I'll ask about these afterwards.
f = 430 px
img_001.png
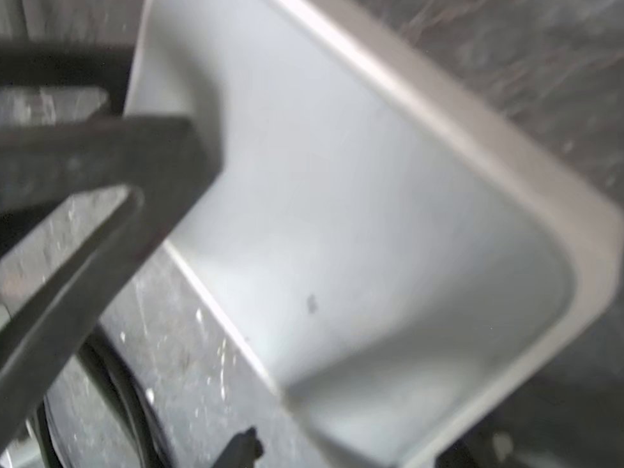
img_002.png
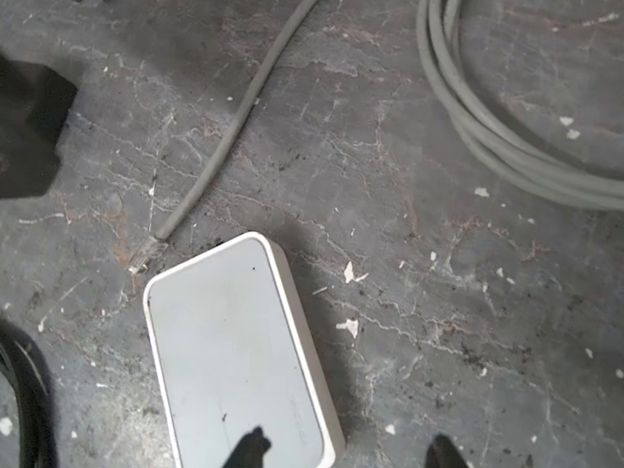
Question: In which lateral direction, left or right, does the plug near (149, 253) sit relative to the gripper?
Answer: Left

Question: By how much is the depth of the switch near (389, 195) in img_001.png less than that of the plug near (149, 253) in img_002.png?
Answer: 17.1 cm

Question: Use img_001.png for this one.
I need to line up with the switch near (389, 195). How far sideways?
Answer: Right by 0.8 cm

